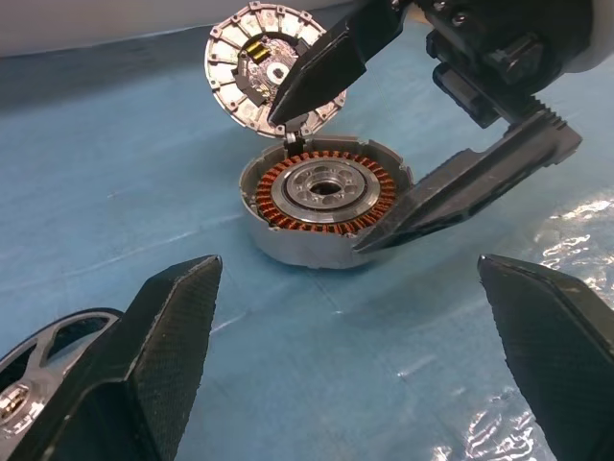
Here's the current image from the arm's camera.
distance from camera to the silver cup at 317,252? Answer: Close to 0.18 metres.
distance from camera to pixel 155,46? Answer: Close to 0.47 metres.
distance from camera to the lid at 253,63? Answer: Close to 0.23 metres.
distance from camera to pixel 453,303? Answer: Close to 0.18 metres.
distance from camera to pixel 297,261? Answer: Close to 0.19 metres.
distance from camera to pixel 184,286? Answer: Close to 0.08 metres.
